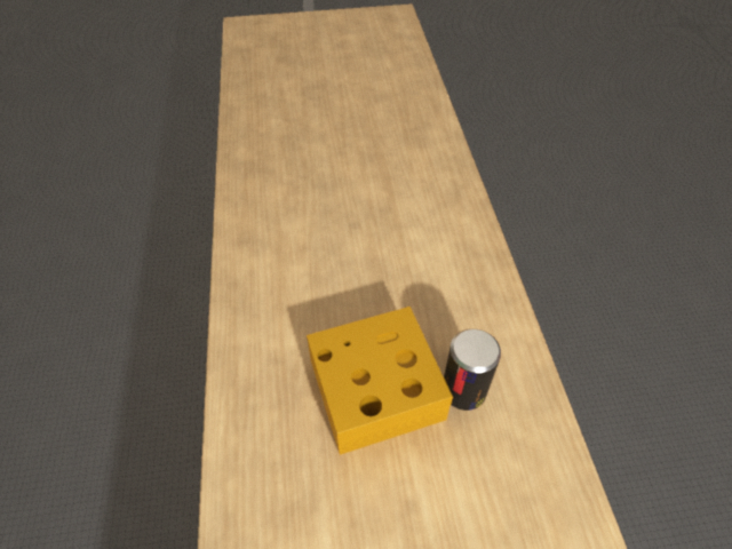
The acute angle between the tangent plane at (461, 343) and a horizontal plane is 1 deg.
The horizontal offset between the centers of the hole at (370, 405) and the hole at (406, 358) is 0.09 metres.
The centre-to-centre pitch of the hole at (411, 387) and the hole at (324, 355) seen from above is 0.13 metres.
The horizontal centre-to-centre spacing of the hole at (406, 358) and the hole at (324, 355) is 0.11 metres.
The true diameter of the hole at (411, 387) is 0.03 metres.
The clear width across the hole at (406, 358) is 0.03 metres.
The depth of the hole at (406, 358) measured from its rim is 0.01 metres.
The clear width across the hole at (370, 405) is 0.03 metres.
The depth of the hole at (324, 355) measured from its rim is 0.02 metres.
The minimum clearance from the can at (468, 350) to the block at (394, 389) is 0.01 metres.
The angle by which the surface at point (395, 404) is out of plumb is 90 deg.
